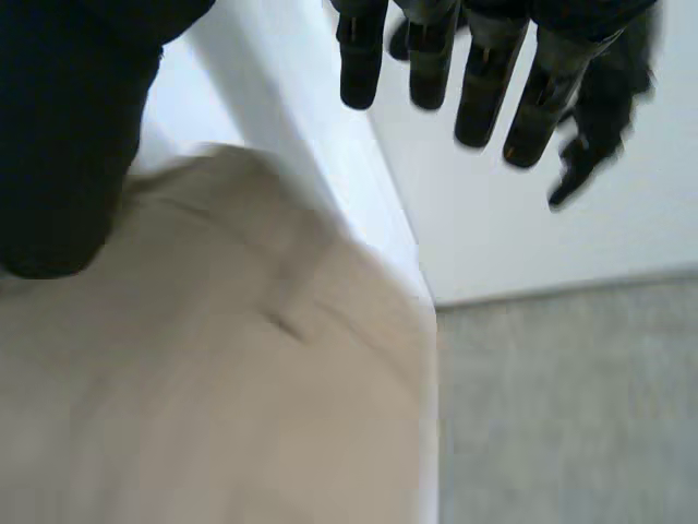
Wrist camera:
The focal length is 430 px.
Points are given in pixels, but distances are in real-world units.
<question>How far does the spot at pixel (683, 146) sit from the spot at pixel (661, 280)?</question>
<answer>It comes to 25.9 centimeters.</answer>
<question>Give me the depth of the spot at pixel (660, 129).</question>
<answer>Looks like 57.5 centimeters.</answer>
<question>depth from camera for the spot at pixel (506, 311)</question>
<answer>The depth is 81.9 centimeters.</answer>
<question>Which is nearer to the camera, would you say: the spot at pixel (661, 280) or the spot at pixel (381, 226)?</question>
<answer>The closer one is the spot at pixel (381, 226).</answer>
